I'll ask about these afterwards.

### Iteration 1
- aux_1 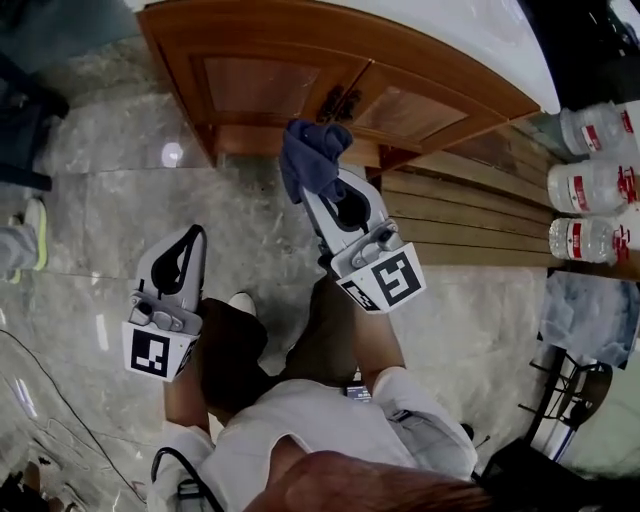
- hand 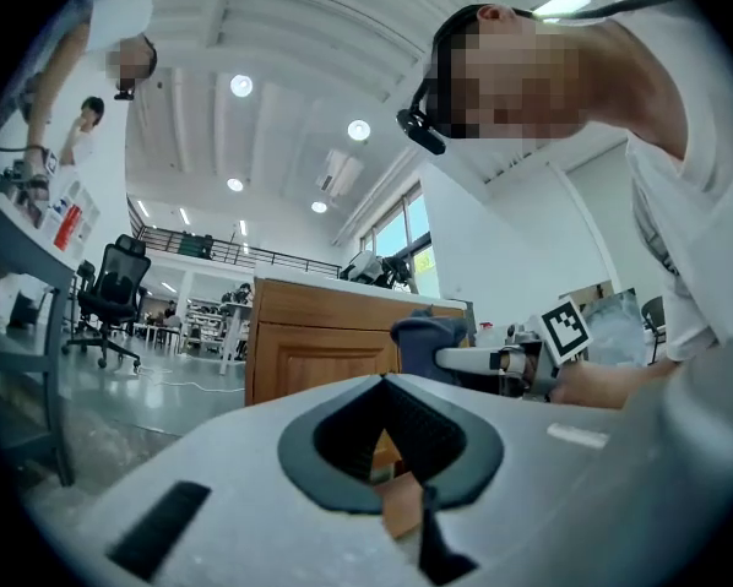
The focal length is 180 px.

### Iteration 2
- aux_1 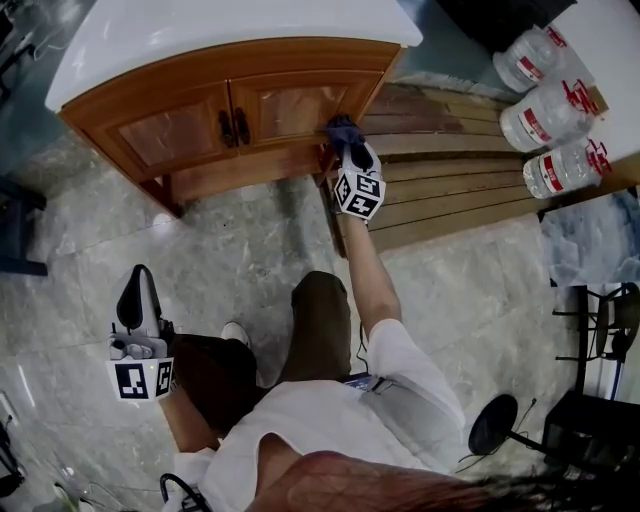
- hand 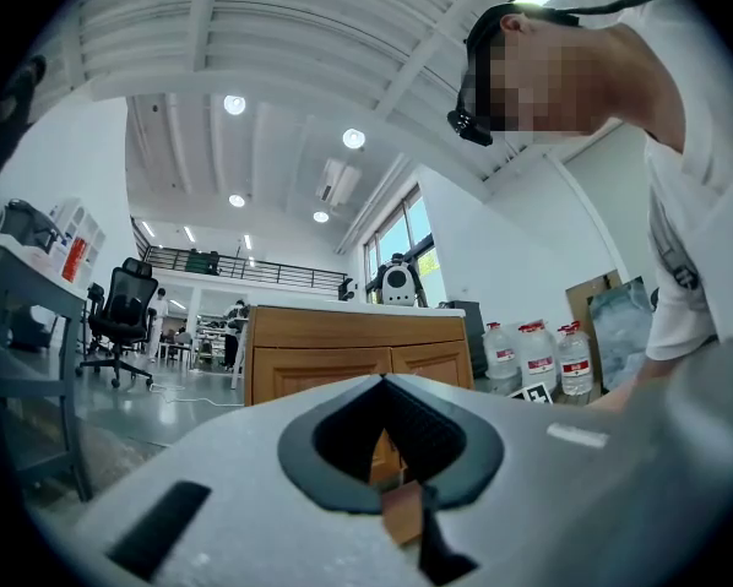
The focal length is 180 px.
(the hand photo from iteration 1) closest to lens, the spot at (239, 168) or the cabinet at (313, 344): The cabinet at (313, 344).
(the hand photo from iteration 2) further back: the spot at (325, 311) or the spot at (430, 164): The spot at (430, 164).
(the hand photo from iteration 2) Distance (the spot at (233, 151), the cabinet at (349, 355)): 24.4 ft.
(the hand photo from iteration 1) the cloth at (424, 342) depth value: 0.8 ft.
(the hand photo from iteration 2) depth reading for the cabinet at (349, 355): 1.2 ft.
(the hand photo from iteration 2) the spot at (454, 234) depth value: 9.8 ft.
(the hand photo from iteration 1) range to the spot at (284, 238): 21.7 ft.
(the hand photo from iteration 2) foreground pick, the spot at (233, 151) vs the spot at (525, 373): The spot at (525, 373).
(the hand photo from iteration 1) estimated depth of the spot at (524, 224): 6.2 ft.
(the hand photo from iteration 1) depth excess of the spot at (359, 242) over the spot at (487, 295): 15.0 ft.
